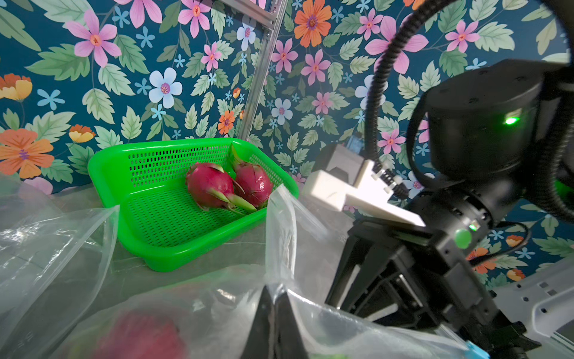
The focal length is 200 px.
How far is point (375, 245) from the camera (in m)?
0.150
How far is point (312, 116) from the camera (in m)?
0.710
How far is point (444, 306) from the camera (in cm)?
13.4
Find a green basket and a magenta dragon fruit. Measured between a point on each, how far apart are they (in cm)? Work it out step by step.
Green basket: at (168, 231), depth ≈ 39.8 cm
Magenta dragon fruit: at (208, 181), depth ≈ 42.6 cm
Gap in the image plane ≈ 11.5 cm
Depth gap = 42.6 − 39.8 = 2.8 cm
Distance = √(gap in the image plane² + depth gap²) = √(11.5² + 2.8²) = 11.8 cm
